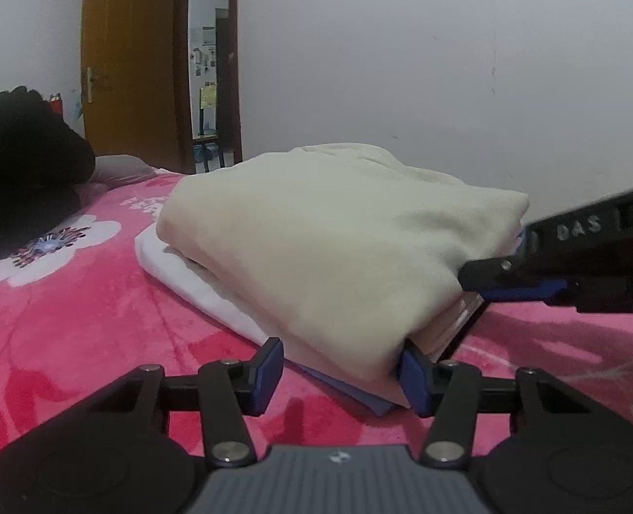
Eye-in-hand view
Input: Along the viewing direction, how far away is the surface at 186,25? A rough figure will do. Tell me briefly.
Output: Close to 2.06 metres.
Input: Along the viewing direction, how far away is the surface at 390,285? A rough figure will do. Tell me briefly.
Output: Close to 0.16 metres.
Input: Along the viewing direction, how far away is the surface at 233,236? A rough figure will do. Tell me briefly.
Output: Close to 0.21 metres.
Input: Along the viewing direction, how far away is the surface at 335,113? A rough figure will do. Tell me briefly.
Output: Close to 1.33 metres.
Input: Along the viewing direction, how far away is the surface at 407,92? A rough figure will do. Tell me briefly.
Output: Close to 1.09 metres.
